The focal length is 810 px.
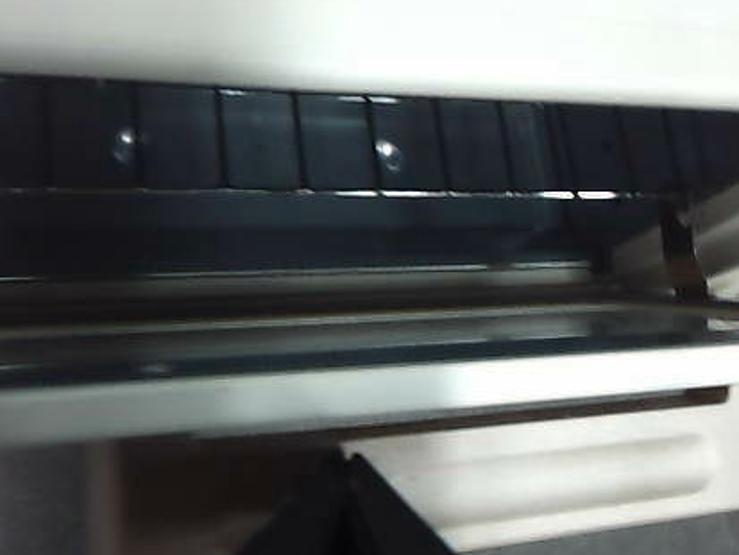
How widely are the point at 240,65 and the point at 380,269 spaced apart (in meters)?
0.17

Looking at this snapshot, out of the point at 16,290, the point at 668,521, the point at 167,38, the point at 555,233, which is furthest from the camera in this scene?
the point at 668,521

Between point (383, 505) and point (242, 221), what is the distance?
180 millimetres

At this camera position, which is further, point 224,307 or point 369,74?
point 224,307

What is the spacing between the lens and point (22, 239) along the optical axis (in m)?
0.25

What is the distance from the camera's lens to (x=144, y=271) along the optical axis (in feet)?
0.86

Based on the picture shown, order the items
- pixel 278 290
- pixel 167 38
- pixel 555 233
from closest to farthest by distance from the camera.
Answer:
pixel 167 38, pixel 278 290, pixel 555 233

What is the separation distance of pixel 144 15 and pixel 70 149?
162mm

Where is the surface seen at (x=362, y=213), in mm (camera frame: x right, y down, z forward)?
(-3, -23, 289)

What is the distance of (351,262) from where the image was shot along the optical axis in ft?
0.93

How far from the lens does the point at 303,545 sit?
0.317 ft

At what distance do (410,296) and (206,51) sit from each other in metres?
0.17

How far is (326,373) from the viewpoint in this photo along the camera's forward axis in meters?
0.12

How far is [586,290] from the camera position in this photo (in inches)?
12.14

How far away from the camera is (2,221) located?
0.25m

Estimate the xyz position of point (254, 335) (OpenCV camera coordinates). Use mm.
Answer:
(-31, 16, 220)

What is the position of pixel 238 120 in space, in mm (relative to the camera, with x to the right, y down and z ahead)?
(-45, -54, 284)

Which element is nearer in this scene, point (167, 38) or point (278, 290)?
point (167, 38)

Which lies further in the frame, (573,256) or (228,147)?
(573,256)

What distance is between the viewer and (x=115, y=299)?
0.814 ft

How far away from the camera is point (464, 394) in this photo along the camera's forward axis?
0.13 metres

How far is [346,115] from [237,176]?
1.96 inches

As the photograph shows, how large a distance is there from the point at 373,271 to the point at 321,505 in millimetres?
180
